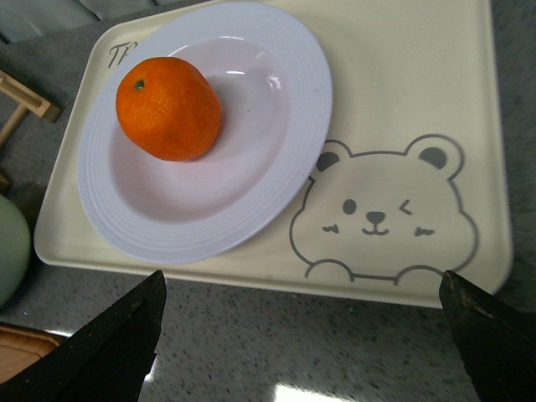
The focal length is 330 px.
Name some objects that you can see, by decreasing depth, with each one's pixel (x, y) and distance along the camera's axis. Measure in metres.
- wooden rack: [28, 100]; 0.370 m
- green round object: [15, 237]; 0.301 m
- brown wooden tray: [20, 347]; 0.283 m
- white plate: [270, 74]; 0.274 m
- cream bear tray: [406, 187]; 0.214 m

